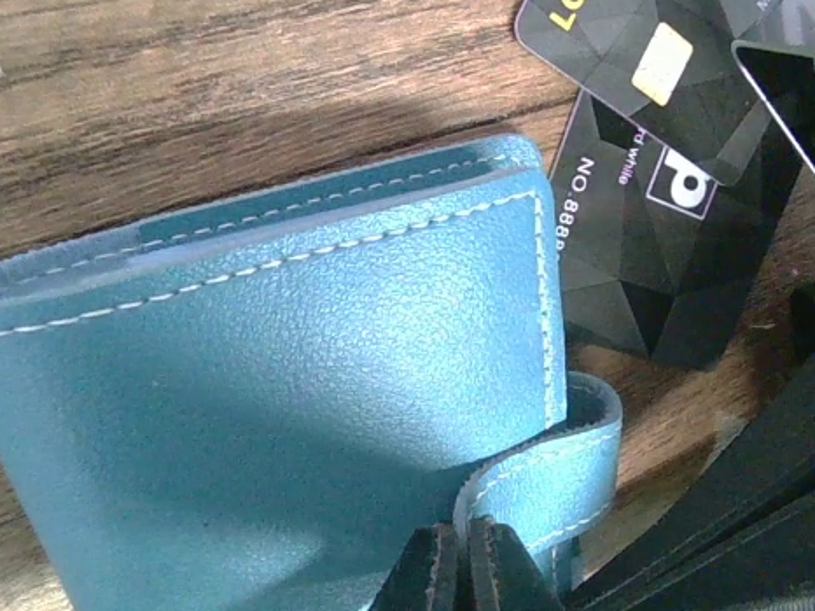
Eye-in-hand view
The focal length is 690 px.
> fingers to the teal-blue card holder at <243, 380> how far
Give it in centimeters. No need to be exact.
About 4 centimeters from the teal-blue card holder at <243, 380>.
